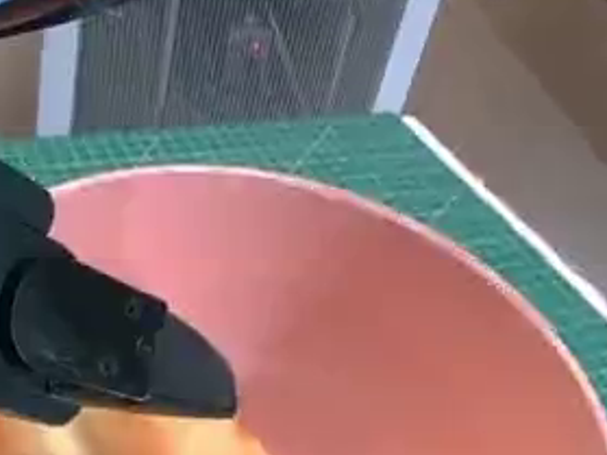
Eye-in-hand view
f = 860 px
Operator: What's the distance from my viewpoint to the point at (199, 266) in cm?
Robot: 30.9 centimeters
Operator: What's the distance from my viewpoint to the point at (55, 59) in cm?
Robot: 129.1 centimeters
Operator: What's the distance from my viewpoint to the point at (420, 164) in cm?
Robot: 52.4 centimeters
